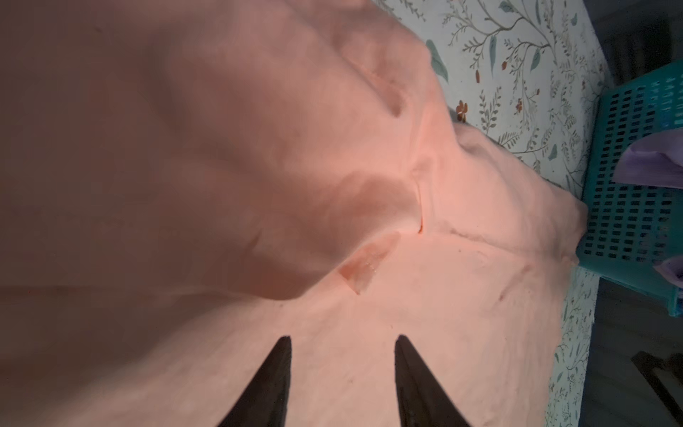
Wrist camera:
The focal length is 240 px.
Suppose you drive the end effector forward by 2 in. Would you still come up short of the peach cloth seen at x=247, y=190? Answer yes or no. no
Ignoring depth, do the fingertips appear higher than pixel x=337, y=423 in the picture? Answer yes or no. yes
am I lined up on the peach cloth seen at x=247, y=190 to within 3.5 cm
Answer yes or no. no
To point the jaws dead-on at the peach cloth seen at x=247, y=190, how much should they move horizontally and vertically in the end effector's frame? 1.6 in to the left and 1.9 in up
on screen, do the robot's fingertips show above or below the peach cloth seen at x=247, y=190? below
